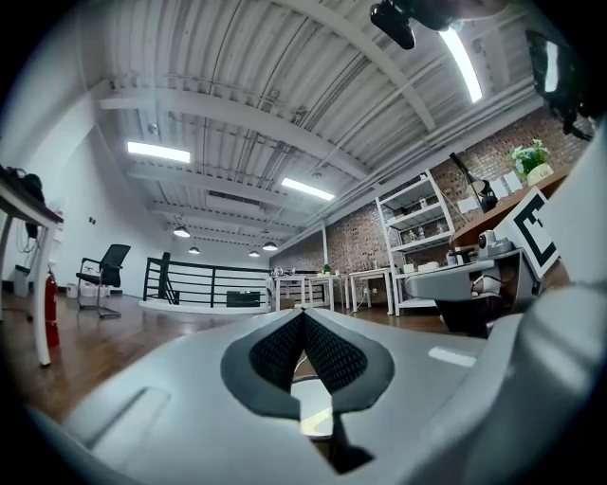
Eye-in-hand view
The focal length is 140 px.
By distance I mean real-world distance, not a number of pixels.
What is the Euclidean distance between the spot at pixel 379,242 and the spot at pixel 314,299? 2376 millimeters
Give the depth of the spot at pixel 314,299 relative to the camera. 3915 millimeters
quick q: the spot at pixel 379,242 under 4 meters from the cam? yes
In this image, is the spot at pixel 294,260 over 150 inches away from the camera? yes
